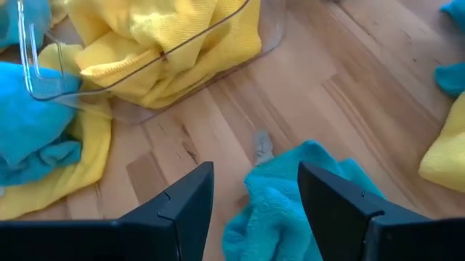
The yellow towel at (x=156, y=43) sits 16.6 cm from the gripper's fingertips.
Right now, the loose teal towel at (x=290, y=211) is 10.6 cm from the gripper tips.
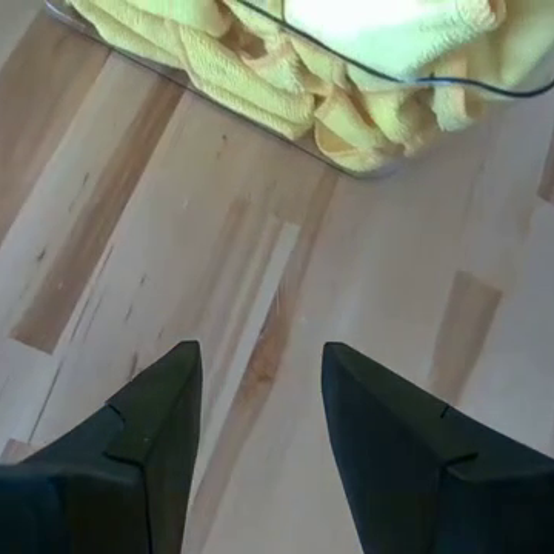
The yellow basket at (x=342, y=93) sits 15.6 cm from the gripper's fingertips.
